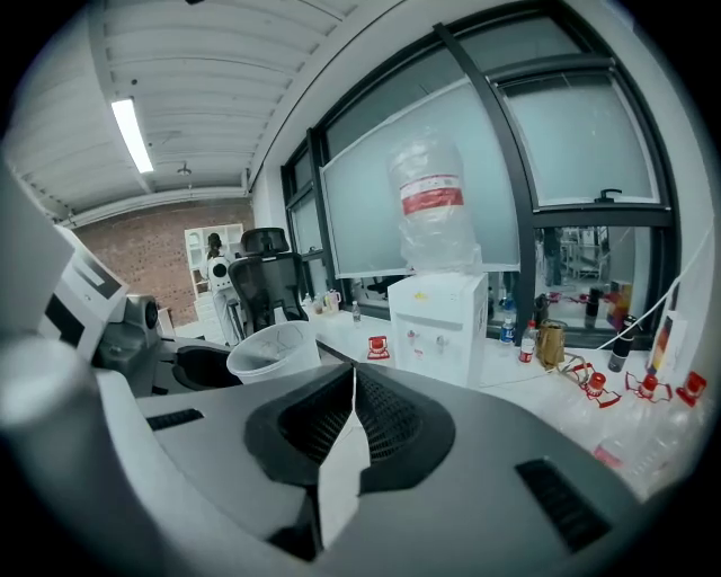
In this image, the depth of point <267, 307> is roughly 1.11 m.
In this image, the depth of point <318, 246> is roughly 2.01 m.
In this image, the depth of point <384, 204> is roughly 1.25 m.
